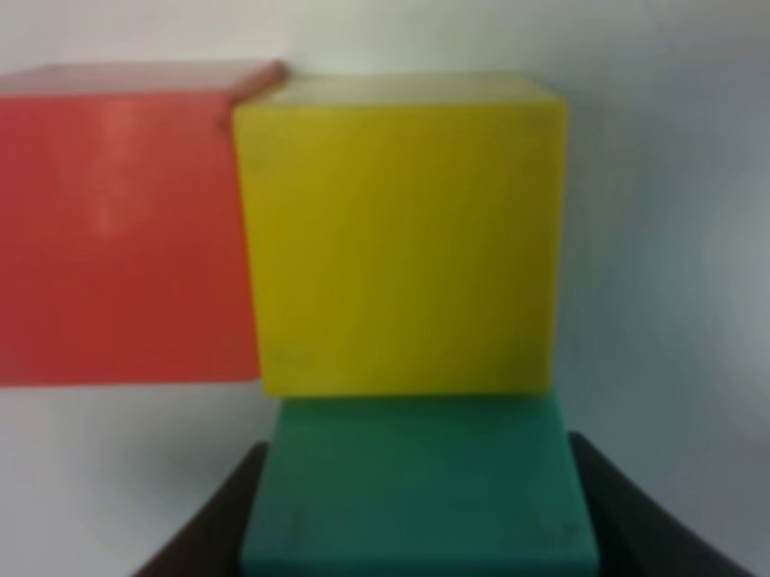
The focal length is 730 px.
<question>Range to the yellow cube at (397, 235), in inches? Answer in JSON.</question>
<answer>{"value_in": 3.8}</answer>
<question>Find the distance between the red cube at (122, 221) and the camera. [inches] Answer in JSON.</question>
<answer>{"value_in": 3.9}</answer>
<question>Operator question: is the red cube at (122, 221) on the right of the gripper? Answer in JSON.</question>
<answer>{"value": false}</answer>
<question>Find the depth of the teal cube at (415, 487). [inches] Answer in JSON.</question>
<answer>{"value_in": 3.9}</answer>
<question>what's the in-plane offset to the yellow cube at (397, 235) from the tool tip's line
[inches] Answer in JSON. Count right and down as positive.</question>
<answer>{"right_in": -0.1, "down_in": -1.7}</answer>
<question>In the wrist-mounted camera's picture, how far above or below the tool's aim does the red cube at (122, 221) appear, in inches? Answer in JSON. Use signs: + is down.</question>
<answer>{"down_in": -1.7}</answer>
